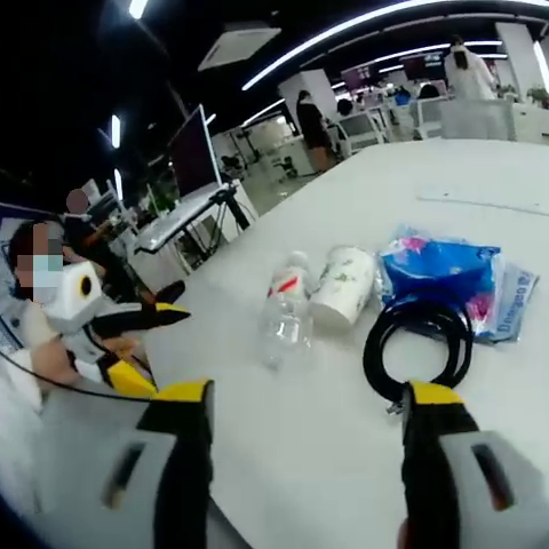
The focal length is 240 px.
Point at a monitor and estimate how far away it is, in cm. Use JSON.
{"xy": [192, 149], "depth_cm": 56.2}
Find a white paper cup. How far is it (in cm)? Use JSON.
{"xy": [339, 300], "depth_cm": 23.7}
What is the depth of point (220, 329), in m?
0.36
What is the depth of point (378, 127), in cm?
235.9
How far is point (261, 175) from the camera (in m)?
4.95
